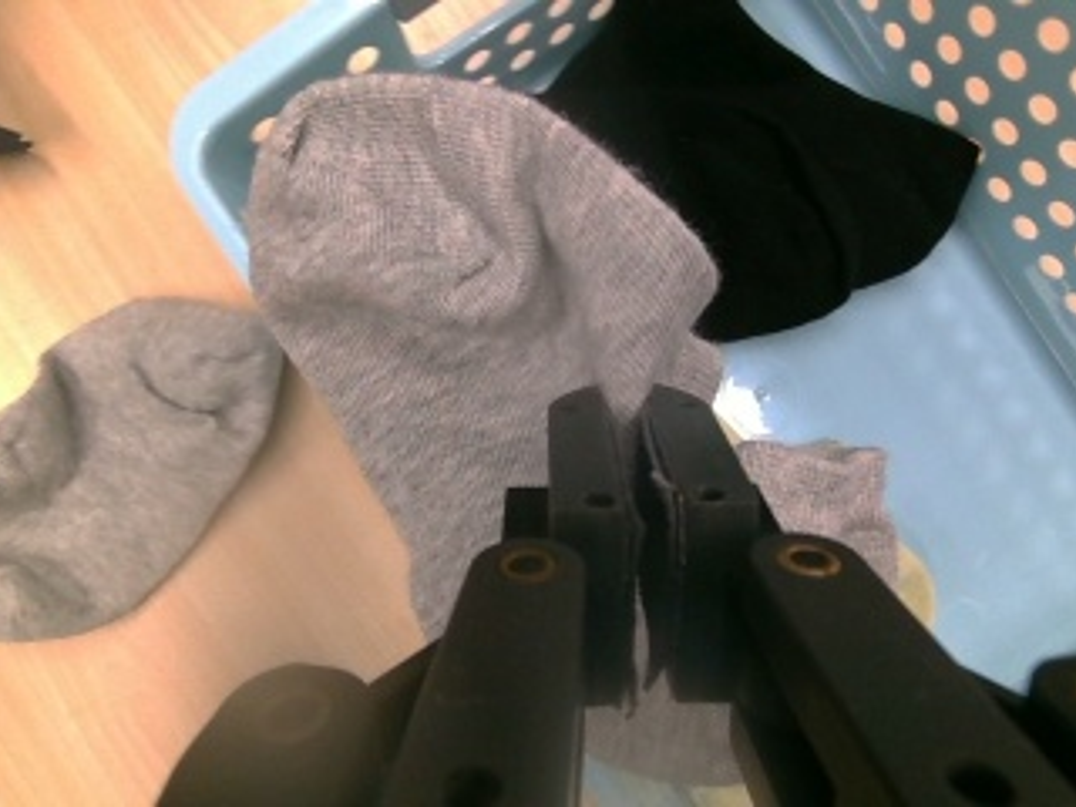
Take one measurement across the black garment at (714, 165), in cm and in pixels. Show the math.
Real size ≈ 12.8 cm
Opposite edges: (562, 75), (894, 273)
Apparent size = √((894 - 562)² + (273 - 75)²) = 387 px
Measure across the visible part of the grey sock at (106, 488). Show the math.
Real size ≈ 7.2 cm
Opposite edges: (22, 398), (176, 563)
Apparent size = √((176 - 22)² + (563 - 398)²) = 226 px
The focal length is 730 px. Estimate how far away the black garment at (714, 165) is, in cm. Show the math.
Depth = focal length × real size / apparent size = 730 × 12.8 / 387 = 24.1 cm
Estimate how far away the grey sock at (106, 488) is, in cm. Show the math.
Depth = focal length × real size / apparent size = 730 × 7.2 / 226 = 23.3 cm
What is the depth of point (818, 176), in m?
0.231
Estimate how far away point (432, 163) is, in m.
0.128
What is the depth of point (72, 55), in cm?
25.7
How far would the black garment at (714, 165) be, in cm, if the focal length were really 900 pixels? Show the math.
Depth = focal length × real size / apparent size = 900 × 12.8 / 387 = 29.8 cm
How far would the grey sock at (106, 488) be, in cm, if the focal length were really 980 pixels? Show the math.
Depth = focal length × real size / apparent size = 980 × 7.2 / 226 = 31.2 cm
